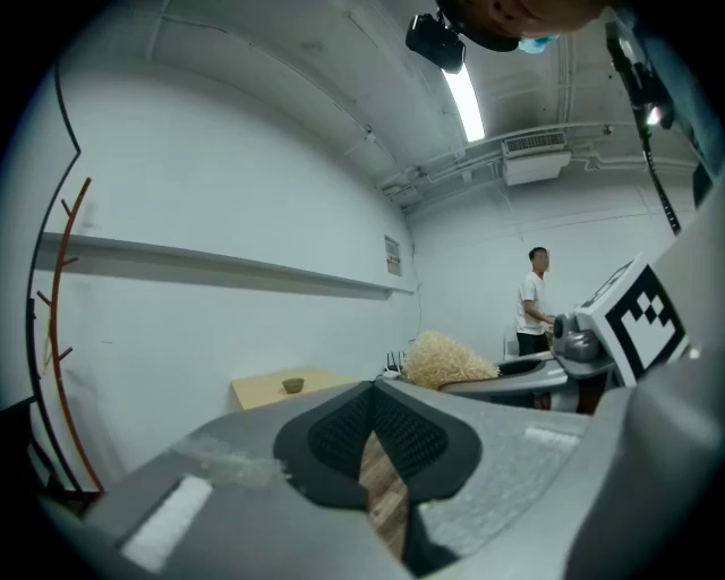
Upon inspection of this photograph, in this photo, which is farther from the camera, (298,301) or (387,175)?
(387,175)

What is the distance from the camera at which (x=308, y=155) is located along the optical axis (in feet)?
4.354

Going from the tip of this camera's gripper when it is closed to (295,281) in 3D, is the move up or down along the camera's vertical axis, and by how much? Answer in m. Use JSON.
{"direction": "up", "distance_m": 0.139}

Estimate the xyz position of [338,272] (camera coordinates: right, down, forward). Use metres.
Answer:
(-0.244, -0.172, 1.462)

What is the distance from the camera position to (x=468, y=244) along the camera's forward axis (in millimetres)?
2231

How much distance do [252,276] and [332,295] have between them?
0.714 meters

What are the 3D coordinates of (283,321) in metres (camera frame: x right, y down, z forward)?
(-0.610, 0.214, 1.187)

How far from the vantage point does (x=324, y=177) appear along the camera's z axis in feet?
4.801

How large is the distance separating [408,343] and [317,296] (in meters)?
1.635

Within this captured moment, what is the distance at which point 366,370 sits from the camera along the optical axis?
174.1cm

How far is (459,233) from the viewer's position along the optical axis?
2307 mm

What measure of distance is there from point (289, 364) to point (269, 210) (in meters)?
1.119

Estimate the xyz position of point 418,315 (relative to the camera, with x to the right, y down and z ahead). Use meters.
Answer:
(0.859, 0.383, 2.735)

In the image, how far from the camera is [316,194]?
4.504 feet

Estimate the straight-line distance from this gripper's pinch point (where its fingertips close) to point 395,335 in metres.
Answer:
2.236

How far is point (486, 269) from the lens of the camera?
6.850ft

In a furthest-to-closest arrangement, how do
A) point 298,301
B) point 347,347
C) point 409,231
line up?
1. point 409,231
2. point 347,347
3. point 298,301

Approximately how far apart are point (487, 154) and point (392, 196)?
59.28 inches

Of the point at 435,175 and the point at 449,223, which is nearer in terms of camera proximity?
the point at 435,175

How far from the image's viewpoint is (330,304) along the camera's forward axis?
1530 millimetres

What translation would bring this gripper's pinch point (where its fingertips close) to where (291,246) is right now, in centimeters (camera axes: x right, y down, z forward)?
(-54.3, -38.4, 104.0)

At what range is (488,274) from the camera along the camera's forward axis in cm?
206.9

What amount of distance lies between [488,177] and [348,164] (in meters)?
2.112

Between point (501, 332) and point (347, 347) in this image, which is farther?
point (501, 332)

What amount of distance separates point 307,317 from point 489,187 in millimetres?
3038

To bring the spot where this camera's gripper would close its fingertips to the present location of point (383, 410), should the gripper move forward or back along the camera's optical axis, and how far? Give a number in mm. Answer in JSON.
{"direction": "back", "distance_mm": 21}

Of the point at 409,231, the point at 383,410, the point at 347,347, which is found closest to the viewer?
the point at 383,410
